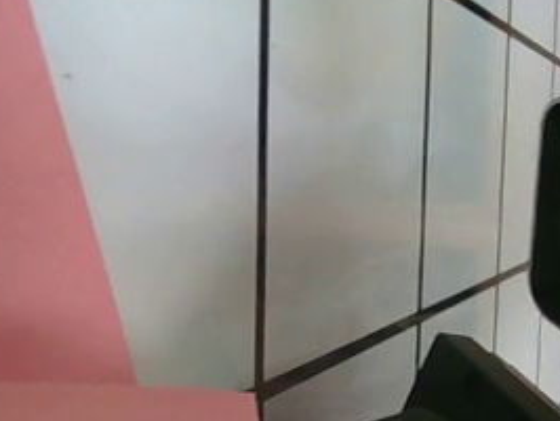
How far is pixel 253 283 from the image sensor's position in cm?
16.2

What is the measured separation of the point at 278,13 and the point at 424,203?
0.103 m

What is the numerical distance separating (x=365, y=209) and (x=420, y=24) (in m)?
0.064

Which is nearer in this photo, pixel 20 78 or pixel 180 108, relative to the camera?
pixel 20 78

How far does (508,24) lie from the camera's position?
33.6 centimetres

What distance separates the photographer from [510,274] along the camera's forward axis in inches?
14.35

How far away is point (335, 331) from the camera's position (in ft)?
0.650

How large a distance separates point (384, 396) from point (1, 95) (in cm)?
15.7

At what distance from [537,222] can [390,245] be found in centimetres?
8.4

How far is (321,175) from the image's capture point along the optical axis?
7.36 inches

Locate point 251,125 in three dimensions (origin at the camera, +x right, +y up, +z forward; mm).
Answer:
(-5, 16, 159)

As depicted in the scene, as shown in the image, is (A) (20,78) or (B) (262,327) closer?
(A) (20,78)

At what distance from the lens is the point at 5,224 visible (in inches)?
4.11

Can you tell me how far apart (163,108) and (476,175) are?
0.635 feet

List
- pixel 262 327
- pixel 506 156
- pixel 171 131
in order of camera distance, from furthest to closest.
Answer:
pixel 506 156
pixel 262 327
pixel 171 131

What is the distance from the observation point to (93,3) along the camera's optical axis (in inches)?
4.66

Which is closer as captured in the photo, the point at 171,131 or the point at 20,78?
the point at 20,78

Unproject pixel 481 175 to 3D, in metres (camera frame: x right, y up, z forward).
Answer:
(0.074, 0.013, 0.311)

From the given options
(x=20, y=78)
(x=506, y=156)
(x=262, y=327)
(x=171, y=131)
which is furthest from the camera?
(x=506, y=156)

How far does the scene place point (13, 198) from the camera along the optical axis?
0.346 ft

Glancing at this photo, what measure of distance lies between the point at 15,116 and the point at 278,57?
0.073 m

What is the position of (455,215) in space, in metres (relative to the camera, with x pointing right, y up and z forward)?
(0.059, -0.002, 0.283)

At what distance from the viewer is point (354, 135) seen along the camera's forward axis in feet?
0.667
